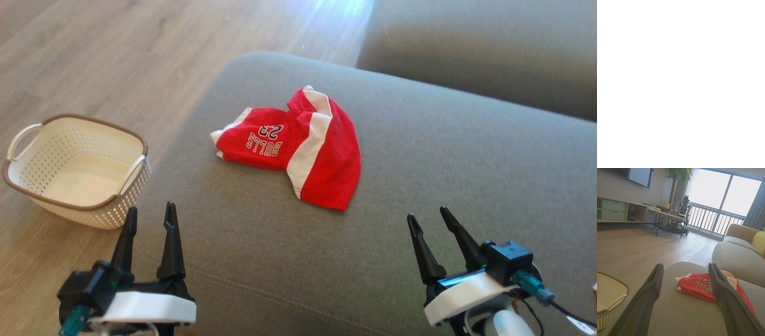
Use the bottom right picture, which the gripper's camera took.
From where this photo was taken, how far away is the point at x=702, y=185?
395.0 centimetres
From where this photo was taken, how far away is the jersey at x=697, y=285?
36.1 centimetres
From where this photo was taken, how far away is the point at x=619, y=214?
199.4 centimetres
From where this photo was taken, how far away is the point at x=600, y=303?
63.8 centimetres
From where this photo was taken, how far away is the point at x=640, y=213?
252.7 centimetres
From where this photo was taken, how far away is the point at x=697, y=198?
410.4 centimetres
